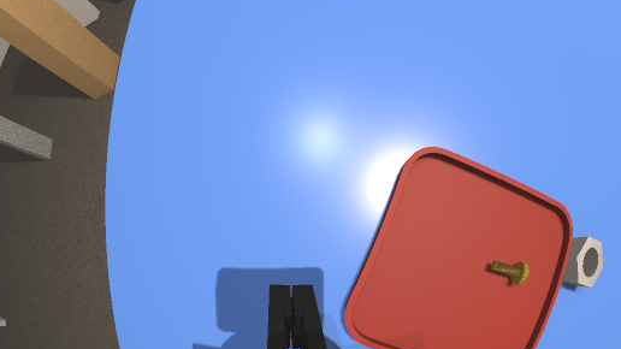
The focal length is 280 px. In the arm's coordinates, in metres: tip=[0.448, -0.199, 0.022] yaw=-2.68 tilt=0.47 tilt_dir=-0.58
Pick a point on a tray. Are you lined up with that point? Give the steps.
Tray: pixel (449, 274)
Going straight down, the gripper lands at: (309, 278)
Error right in the picture: about 0.085 m
Error up in the picture: about -0.001 m
Picture right, in the arm's axes = (cos(yaw), sin(yaw)) = (cos(-2.68), sin(-2.68)) = (-0.895, -0.445)
Picture up, in the arm's axes = (-sin(yaw), cos(yaw)) = (0.445, -0.895)
Move = error right * picture right + error up * picture up = 0.085 * (-0.895, -0.445) + (-0.001) * (0.445, -0.895) = (-0.077, -0.037) m
Goal = tip + move = (0.448, -0.199) + (-0.077, -0.037) = (0.371, -0.236) m
Length of the move = sqrt((-0.077)^2 + (-0.037)^2) = 0.085 m
Lined up (within 0.02 m)? 0.085 >= 0.02, so no
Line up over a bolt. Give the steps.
Bolt: pixel (515, 272)
Going straight down, the gripper lands at: (309, 278)
Error right in the picture: about 0.127 m
Error up in the picture: about -0.004 m
Picture right, in the arm's axes = (cos(yaw), sin(yaw)) = (cos(-2.68), sin(-2.68)) = (-0.895, -0.445)
Picture up, in the arm's axes = (-sin(yaw), cos(yaw)) = (0.445, -0.895)
Move = error right * picture right + error up * picture up = 0.127 * (-0.895, -0.445) + (-0.004) * (0.445, -0.895) = (-0.115, -0.053) m
Goal = tip + move = (0.448, -0.199) + (-0.115, -0.053) = (0.333, -0.252) m
Length of the move = sqrt((-0.115)^2 + (-0.053)^2) = 0.127 m
Already lined up (within 0.02 m)? 0.127 >= 0.02, so no
